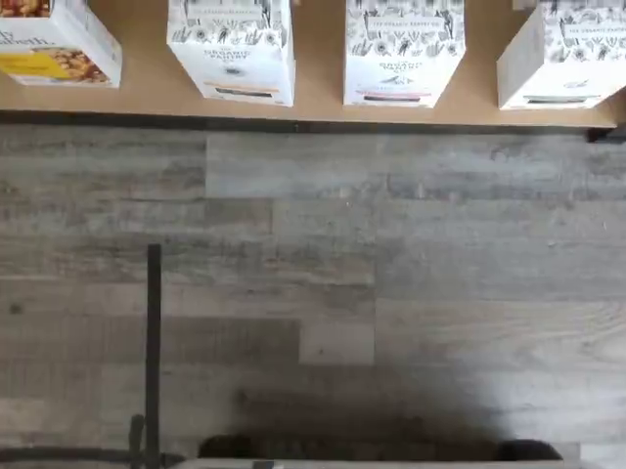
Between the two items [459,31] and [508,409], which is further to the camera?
[508,409]

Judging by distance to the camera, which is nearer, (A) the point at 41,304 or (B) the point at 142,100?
(B) the point at 142,100

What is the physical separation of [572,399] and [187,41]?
678 millimetres

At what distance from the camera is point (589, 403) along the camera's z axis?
0.82 metres

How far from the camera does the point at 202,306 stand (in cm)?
84.0

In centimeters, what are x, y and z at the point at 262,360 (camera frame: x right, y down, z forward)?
(-8.3, 16.2, 83.2)

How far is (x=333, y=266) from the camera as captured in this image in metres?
0.84

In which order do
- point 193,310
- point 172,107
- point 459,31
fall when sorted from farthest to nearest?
point 193,310, point 172,107, point 459,31

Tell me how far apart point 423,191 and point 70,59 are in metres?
0.48

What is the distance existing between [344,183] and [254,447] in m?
0.39

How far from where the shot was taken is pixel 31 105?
0.79 meters

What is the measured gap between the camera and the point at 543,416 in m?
0.82

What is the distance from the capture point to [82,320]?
2.761ft

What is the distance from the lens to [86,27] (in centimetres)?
67.3

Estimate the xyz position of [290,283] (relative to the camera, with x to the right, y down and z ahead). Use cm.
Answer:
(-4.3, 5.5, 83.9)

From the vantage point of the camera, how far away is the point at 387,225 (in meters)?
0.84

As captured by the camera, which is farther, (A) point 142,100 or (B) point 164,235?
(B) point 164,235

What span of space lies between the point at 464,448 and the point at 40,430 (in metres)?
0.59

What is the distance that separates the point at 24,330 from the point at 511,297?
2.260 ft

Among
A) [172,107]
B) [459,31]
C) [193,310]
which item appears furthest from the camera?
[193,310]

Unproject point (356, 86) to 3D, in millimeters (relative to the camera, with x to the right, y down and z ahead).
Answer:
(42, -189, 702)

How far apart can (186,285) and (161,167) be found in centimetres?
17.5

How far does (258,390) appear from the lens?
0.83 metres
